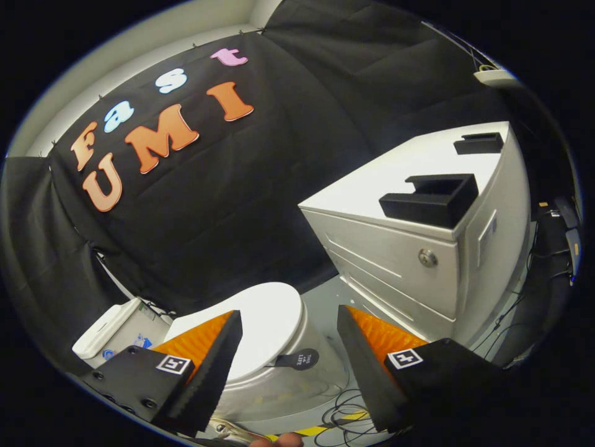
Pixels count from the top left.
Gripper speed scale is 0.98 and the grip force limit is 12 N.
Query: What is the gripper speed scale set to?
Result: It's set to 0.98.
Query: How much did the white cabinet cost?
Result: The photo can't show what the cabinet cost.
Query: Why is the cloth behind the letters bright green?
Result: It isn't green; it's black.
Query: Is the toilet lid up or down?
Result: The toilet lid is down.
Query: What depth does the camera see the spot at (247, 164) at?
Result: 103.4 cm
